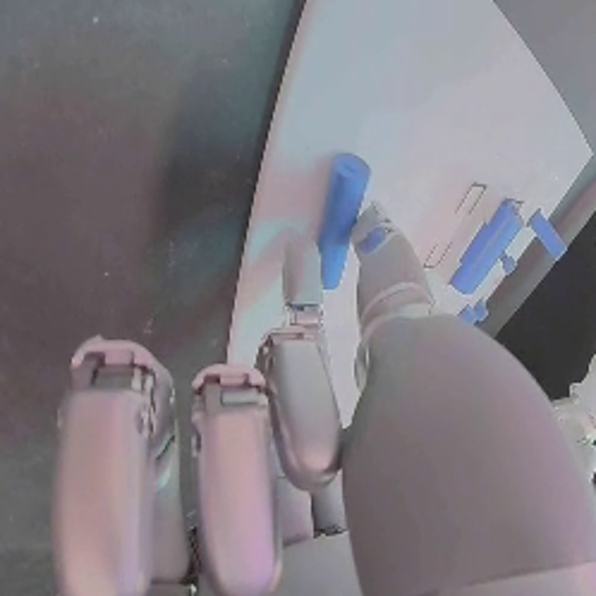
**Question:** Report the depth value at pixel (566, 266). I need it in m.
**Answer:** The depth is 0.622 meters.

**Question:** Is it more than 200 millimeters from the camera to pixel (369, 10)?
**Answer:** no

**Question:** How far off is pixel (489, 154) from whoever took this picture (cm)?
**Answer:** Approximately 16.8 centimeters.

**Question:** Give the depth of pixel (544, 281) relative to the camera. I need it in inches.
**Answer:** Close to 26.4 inches.

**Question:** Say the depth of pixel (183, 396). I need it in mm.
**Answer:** 174 millimeters, roughly.

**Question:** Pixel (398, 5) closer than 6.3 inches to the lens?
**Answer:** yes

